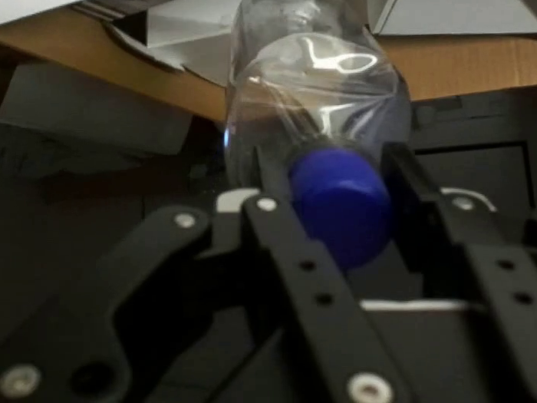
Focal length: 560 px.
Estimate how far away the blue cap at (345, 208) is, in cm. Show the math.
True size: about 3.4 cm
Opposite edges: (316, 150), (371, 260)
Apparent size = sqrt((371 - 316)^2 + (260 - 150)^2) = 123 px
Distance = focal length * true size / apparent size = 560 * 3.4 / 123 = 15.5 cm
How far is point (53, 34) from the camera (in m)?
0.378
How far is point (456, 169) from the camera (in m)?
3.152
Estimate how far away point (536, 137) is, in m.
3.081
